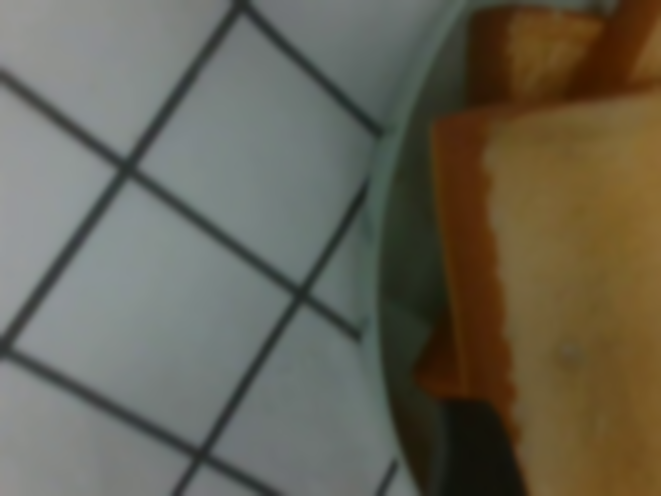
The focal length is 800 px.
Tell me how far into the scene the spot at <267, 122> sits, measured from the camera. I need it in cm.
17.1

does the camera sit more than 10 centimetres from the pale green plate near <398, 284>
yes

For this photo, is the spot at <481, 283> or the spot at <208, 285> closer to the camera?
spot at <481, 283>

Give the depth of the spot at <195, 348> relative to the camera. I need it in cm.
16.9

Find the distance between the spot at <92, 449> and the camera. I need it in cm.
16.0

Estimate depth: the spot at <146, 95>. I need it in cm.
15.7

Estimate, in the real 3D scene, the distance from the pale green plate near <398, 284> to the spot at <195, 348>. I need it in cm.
4.9

